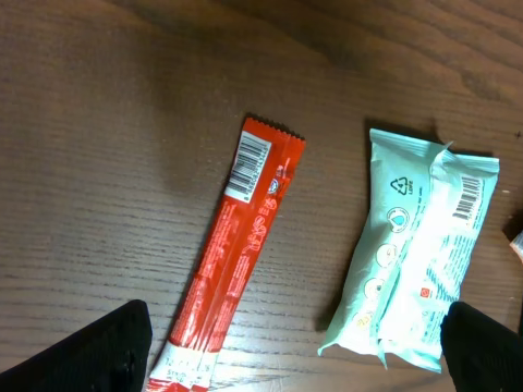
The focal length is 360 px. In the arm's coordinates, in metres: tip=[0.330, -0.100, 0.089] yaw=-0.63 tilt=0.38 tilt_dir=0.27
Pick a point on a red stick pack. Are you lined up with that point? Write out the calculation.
Red stick pack: at (270, 148)
Going straight down, the gripper lands at: (248, 233)
Gap right in the picture ≈ 0.011 m
Gap up in the picture ≈ 0.043 m
Picture right, in the arm's axes = (cos(yaw), sin(yaw)) = (cos(-0.63), sin(-0.63)) = (0.808, -0.589)
Picture up, in the arm's axes = (-sin(yaw), cos(yaw)) = (0.589, 0.808)
Move = gap right × picture right + gap up × picture up = 0.011 × (0.808, -0.589) + 0.043 × (0.589, 0.808) = (0.034, 0.028) m
Target = tip + move = (0.330, -0.100) + (0.034, 0.028) = (0.364, -0.072) m
Length of the move = √(0.034² + 0.028²) = 0.044 m
Lined up (within 0.02 m)? 0.044 ≥ 0.02, so no
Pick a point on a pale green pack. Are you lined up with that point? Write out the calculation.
Pale green pack: at (433, 184)
Going straight down, the gripper lands at: (248, 233)
Gap right in the picture ≈ 0.092 m
Gap up in the picture ≈ 0.026 m
Picture right, in the arm's axes = (cos(yaw), sin(yaw)) = (cos(-0.63), sin(-0.63)) = (0.808, -0.589)
Picture up, in the arm's axes = (-sin(yaw), cos(yaw)) = (0.589, 0.808)
Move = gap right × picture right + gap up × picture up = 0.092 × (0.808, -0.589) + 0.026 × (0.589, 0.808) = (0.090, -0.033) m
Target = tip + move = (0.330, -0.100) + (0.090, -0.033) = (0.420, -0.133) m
Length of the move = √(0.090² + (-0.033)²) = 0.096 m
Lined up (within 0.02 m)? 0.096 ≥ 0.02, so no
